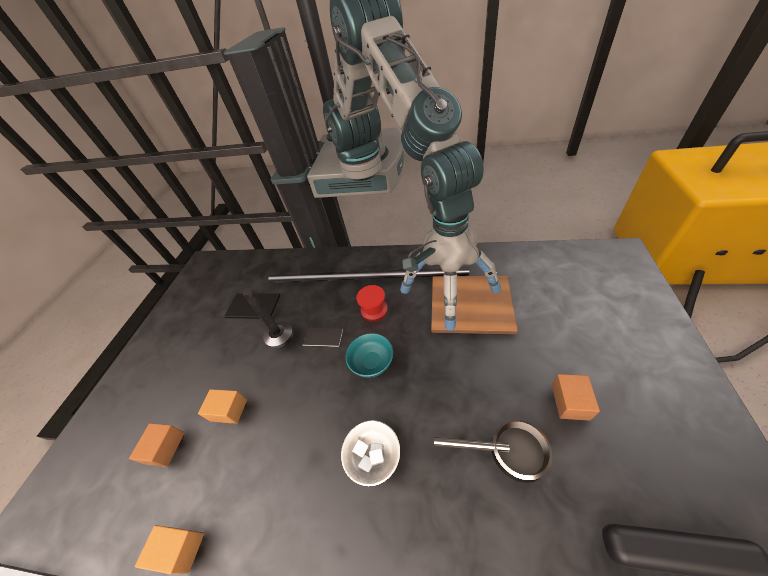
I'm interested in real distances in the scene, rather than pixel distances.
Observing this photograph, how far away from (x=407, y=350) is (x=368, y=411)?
0.151 metres

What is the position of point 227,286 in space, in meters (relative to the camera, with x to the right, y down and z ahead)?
(-0.450, -0.004, 0.899)

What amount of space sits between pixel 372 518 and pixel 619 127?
3283mm

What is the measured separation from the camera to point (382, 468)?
1.731ft

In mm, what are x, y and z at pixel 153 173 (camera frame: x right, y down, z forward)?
(-2236, -1111, 3035)

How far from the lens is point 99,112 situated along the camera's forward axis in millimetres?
2559

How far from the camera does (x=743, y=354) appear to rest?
4.223 ft

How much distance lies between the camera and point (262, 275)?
90.8cm

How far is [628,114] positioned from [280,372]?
10.518ft

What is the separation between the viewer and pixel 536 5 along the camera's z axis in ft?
6.772

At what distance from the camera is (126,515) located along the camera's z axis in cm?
54.6

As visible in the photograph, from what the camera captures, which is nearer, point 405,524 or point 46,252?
point 405,524

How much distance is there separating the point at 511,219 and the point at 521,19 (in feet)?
4.484

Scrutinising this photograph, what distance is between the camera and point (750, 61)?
166.4 centimetres

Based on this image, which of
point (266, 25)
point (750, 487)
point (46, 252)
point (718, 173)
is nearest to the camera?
point (750, 487)

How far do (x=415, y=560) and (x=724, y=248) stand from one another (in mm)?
1817

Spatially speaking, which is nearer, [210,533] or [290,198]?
[210,533]

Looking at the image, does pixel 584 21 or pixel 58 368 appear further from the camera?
pixel 584 21

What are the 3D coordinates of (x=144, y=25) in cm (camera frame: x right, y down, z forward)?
(-184.2, -201.9, 240.6)

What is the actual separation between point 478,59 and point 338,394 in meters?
2.668

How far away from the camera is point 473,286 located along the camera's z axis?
0.752 m

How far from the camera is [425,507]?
49.2cm

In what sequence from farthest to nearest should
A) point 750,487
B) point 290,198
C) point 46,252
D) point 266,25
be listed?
point 46,252 > point 266,25 > point 290,198 > point 750,487
